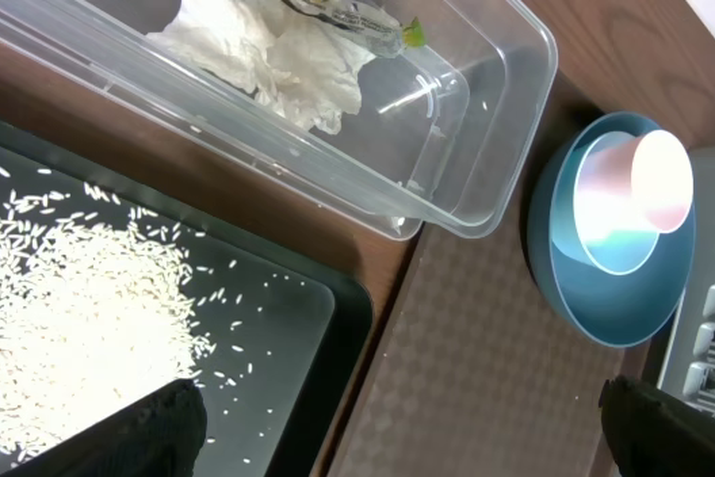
claw tip to the white tissue at (280, 54) distance - 210 millimetres
lateral gap to the pink cup at (635, 184) - right 168 millimetres
fingertips → the large blue plate at (618, 306) - 379 millimetres
fingertip plane to the pink cup at (635, 184) - 227 millimetres
